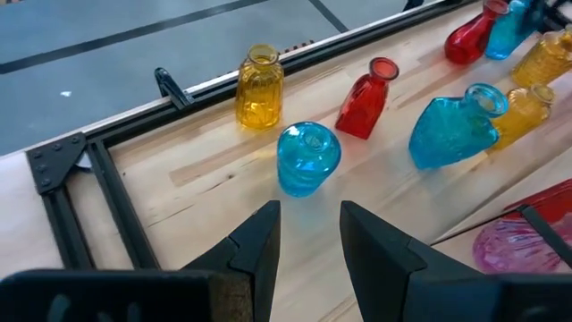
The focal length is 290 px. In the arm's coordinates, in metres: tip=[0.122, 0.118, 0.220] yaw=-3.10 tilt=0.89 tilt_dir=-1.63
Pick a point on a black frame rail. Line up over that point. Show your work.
Black frame rail: pixel (52, 159)
Going straight down, the gripper lands at: (273, 291)
Gap right in the image: about -0.256 m
Gap up in the image: about 0.130 m
Image right, in the arm's axes = (cos(yaw), sin(yaw)) = (cos(-3.10), sin(-3.10)) = (-0.999, -0.042)
Image up, in the arm's axes = (-sin(yaw), cos(yaw)) = (0.042, -0.999)
Move = gap right * image right + gap up * image up = -0.256 * (-0.999, -0.042) + 0.130 * (0.042, -0.999) = (0.261, -0.119) m
Target = tip + move = (0.122, 0.118) + (0.261, -0.119) = (0.383, -0.001) m
Length of the move = sqrt(0.261^2 + (-0.119)^2) = 0.287 m
Already lined up (within 0.02 m)? 0.287 >= 0.02, so no
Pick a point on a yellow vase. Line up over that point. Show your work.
Yellow vase: pixel (261, 72)
Going straight down, the gripper lands at: (273, 291)
Gap right in the image: about -0.026 m
Gap up in the image: about 0.220 m
Image right, in the arm's axes = (cos(yaw), sin(yaw)) = (cos(-3.10), sin(-3.10)) = (-0.999, -0.042)
Image up, in the arm's axes = (-sin(yaw), cos(yaw)) = (0.042, -0.999)
Move = gap right * image right + gap up * image up = -0.026 * (-0.999, -0.042) + 0.220 * (0.042, -0.999) = (0.035, -0.219) m
Target = tip + move = (0.122, 0.118) + (0.035, -0.219) = (0.157, -0.101) m
Length of the move = sqrt(0.035^2 + (-0.219)^2) = 0.222 m
Already lined up (within 0.02 m)? 0.222 >= 0.02, so no
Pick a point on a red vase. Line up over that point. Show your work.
Red vase: pixel (362, 107)
Going straight down, the gripper lands at: (273, 291)
Gap right in the image: about 0.108 m
Gap up in the image: about 0.218 m
Image right, in the arm's axes = (cos(yaw), sin(yaw)) = (cos(-3.10), sin(-3.10)) = (-0.999, -0.042)
Image up, in the arm's axes = (-sin(yaw), cos(yaw)) = (0.042, -0.999)
Move = gap right * image right + gap up * image up = 0.108 * (-0.999, -0.042) + 0.218 * (0.042, -0.999) = (-0.099, -0.222) m
Target = tip + move = (0.122, 0.118) + (-0.099, -0.222) = (0.023, -0.104) m
Length of the move = sqrt((-0.099)^2 + (-0.222)^2) = 0.243 m
Already lined up (within 0.02 m)? 0.243 >= 0.02, so no
